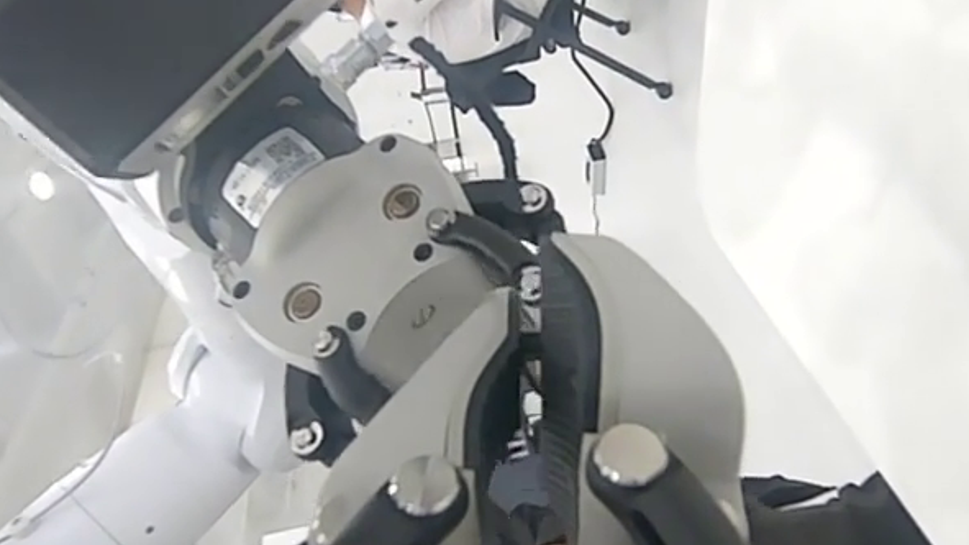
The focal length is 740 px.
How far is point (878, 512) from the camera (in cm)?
72.0
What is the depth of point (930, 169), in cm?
27.4
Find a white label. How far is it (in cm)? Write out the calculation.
Location: (282, 156)
Endpoints: (234, 207), (303, 138)
Span in pixels = sqrt((303 - 234)**2 + (207 - 138)**2) = 98 px
Real span ~ 2.8 cm
Distance from the camera = focal length * real span / span in pixels = 740 * 2.8 / 98 = 21.1 cm
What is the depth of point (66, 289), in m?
5.792
